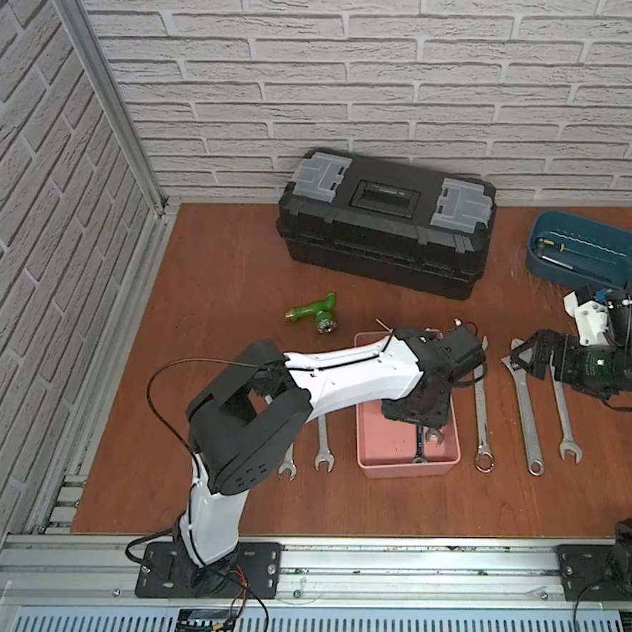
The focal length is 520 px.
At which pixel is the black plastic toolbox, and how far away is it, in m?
(342, 214), 0.972 m
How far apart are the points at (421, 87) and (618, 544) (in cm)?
82.9
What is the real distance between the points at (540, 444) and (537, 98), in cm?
66.5
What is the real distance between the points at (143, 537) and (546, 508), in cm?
60.0
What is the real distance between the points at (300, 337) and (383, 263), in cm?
21.7
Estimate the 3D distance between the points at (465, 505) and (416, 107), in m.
0.75
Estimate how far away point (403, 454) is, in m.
0.86
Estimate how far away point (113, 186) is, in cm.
107.7
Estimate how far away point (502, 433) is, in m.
0.89
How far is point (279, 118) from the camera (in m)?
1.09
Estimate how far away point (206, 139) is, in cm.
113.7
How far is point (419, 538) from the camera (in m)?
0.79
